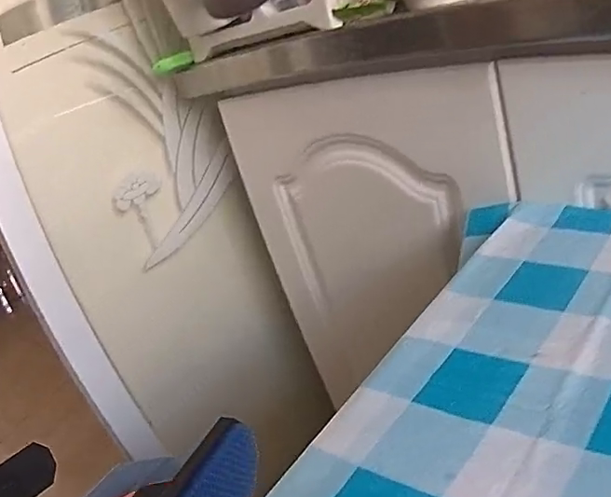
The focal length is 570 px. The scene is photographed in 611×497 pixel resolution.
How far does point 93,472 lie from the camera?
1372mm

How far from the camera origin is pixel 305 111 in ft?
2.15

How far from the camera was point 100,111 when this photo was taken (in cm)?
73.2

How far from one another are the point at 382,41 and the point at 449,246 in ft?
0.77

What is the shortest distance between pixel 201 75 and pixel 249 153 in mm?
122

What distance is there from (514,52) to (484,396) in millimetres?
297

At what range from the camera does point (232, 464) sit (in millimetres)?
112

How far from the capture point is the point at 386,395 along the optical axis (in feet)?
1.16

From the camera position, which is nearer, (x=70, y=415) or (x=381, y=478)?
(x=381, y=478)

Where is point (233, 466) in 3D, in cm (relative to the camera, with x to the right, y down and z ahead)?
(-1.7, 4.4, 11.2)

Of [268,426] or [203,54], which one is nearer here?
[203,54]

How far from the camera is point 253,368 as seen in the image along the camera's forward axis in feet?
3.12

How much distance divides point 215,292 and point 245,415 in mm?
219

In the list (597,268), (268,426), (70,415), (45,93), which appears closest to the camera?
(597,268)

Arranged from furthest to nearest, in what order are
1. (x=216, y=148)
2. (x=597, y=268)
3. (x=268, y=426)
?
(x=268, y=426) → (x=216, y=148) → (x=597, y=268)

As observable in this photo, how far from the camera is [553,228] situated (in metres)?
0.46

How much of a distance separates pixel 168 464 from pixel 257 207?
1.216 feet

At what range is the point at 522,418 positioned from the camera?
298 mm

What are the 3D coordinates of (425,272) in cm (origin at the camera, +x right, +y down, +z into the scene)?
(13.9, 2.8, 65.6)

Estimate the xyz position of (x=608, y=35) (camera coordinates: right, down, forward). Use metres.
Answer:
(0.219, -0.166, 0.367)

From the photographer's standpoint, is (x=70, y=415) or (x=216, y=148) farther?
(x=70, y=415)

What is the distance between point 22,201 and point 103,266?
6.37 inches

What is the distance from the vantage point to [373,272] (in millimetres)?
716
